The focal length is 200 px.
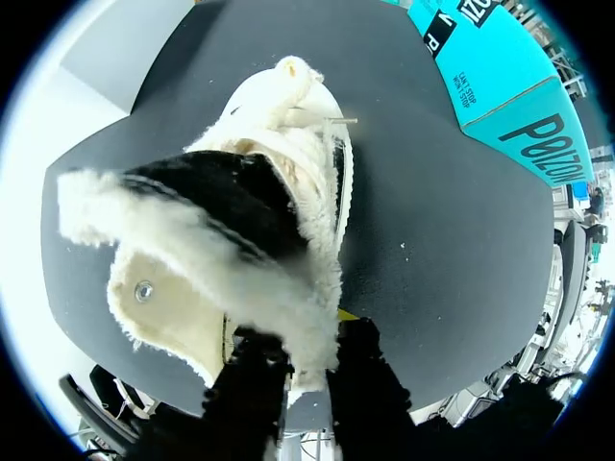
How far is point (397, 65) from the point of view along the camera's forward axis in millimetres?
160

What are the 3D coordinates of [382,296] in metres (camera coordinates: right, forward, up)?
(0.063, 0.156, -0.057)

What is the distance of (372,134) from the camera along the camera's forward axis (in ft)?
0.514

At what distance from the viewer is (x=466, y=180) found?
16.3 cm

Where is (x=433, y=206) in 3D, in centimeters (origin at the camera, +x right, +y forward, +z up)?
(11.5, 16.0, 2.0)

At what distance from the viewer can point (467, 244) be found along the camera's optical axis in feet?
0.534

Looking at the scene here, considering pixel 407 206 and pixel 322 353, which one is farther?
pixel 407 206

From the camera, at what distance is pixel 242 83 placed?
0.493 ft

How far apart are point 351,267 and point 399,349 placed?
0.338ft

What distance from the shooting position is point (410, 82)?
161 millimetres

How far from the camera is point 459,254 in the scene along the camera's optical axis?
162 mm

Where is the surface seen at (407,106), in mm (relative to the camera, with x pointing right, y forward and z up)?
(101, 160, 124)

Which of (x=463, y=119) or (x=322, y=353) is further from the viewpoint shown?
(x=463, y=119)

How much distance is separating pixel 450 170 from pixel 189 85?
0.285 m

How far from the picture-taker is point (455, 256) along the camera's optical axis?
6.36 inches

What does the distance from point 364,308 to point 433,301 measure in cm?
7.5

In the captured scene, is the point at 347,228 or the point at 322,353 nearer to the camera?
the point at 322,353

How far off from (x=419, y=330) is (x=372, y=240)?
10.8 cm

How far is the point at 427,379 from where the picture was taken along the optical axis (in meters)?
0.161

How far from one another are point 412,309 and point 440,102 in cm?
22.8

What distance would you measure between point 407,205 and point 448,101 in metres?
0.157
